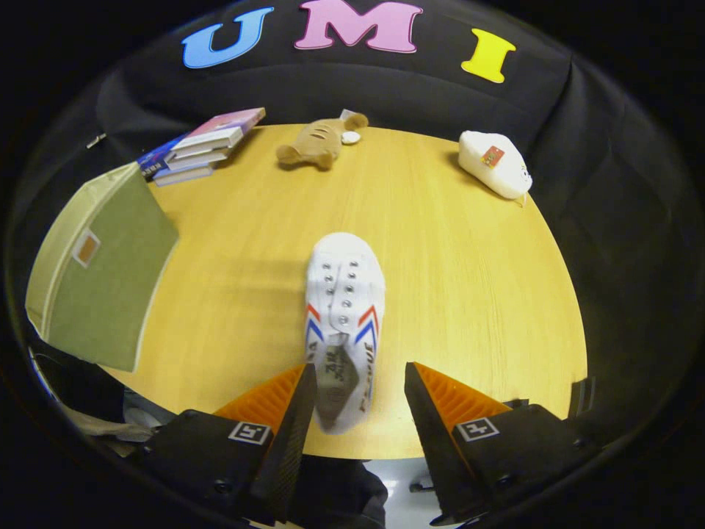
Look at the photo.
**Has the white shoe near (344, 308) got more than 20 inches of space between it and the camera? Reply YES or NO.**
NO

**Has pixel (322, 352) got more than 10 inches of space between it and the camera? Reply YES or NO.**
NO

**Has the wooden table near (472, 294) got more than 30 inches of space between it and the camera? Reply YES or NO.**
NO

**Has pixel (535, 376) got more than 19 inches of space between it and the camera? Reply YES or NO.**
NO

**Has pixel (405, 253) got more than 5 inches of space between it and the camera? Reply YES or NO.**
YES

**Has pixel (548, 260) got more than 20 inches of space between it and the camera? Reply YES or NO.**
NO

